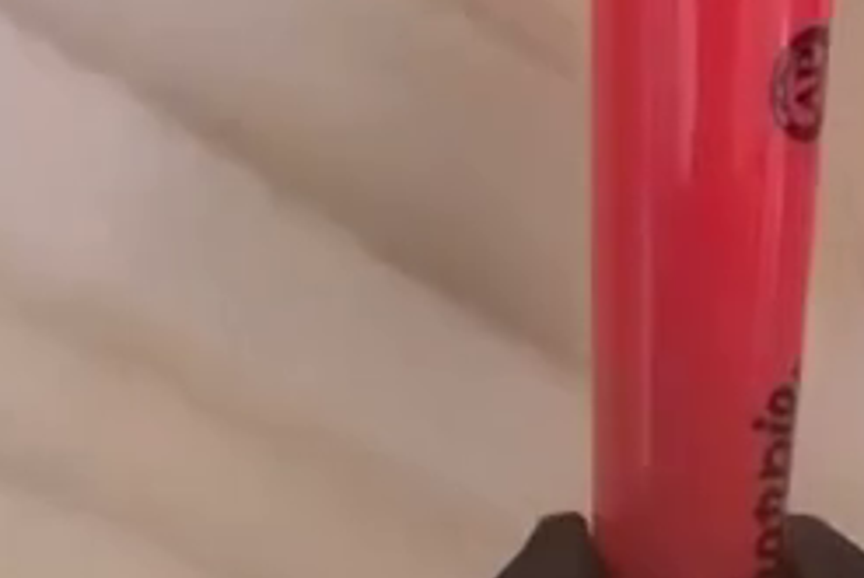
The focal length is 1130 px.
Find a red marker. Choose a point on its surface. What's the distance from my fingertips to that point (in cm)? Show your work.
Where the fingertips would meet: pixel (674, 569), depth ≈ 10.9 cm
Red marker: pixel (704, 155), depth ≈ 8.1 cm
Ahead = object depth - fingertip depth = 8.1 - 10.9 = -2.8 cm
Right of the fingertips ≈ 0.0 cm
Down from the fingertips ≈ -3.4 cm
Total distance = sqrt(ahead^2 + right^2 + down^2) = sqrt((-2.8)^2 + 0.0^2 + (-3.4)^2) = 4.4 cm
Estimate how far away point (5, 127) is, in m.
0.129
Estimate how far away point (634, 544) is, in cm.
9.3
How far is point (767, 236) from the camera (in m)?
0.084
